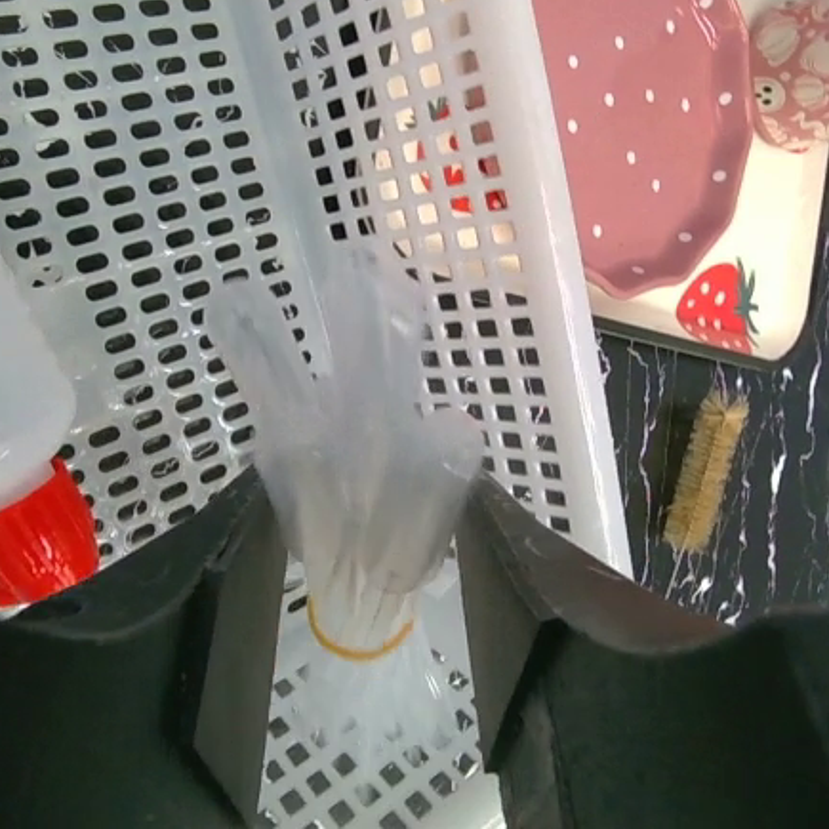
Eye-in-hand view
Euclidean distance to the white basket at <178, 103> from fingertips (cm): 17
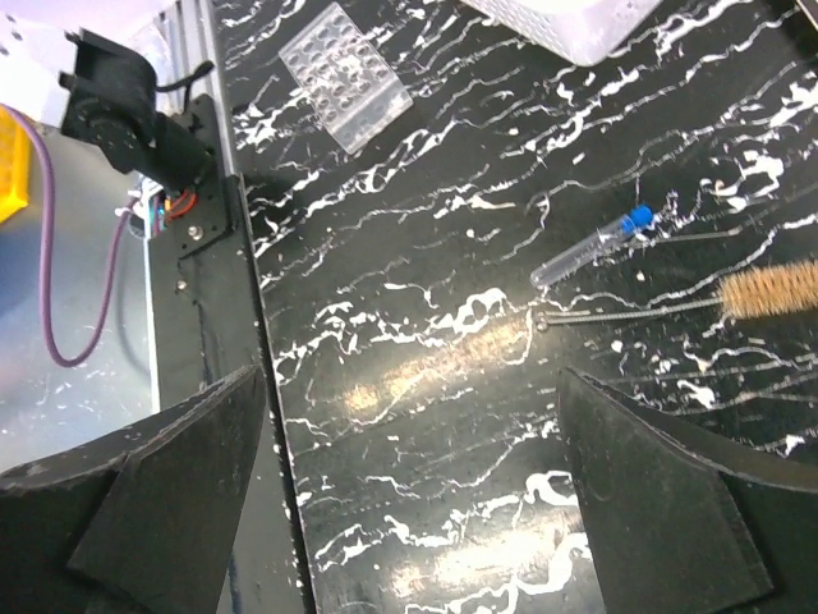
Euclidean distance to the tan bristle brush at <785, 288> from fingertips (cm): 24
